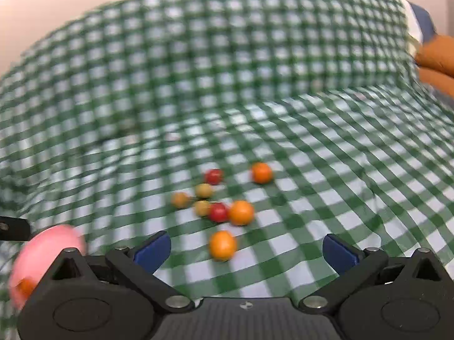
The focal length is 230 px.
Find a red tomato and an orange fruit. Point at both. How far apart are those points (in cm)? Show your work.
Red tomato: pixel (219, 215), depth ~ 35.9 cm
Orange fruit: pixel (242, 212), depth ~ 34.4 cm
Offset across the image ~ 3.6 cm
Depth offset = 35.9 - 34.4 = 1.5 cm
Straight-line distance = sqrt(offset across the image**2 + depth offset**2) = sqrt(3.6**2 + 1.5**2) = 3.9 cm
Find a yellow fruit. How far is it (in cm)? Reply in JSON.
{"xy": [203, 191], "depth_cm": 40.7}
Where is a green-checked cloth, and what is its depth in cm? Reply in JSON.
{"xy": [164, 86], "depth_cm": 59.1}
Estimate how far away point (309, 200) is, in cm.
37.8
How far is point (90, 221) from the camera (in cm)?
39.3
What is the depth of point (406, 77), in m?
0.72
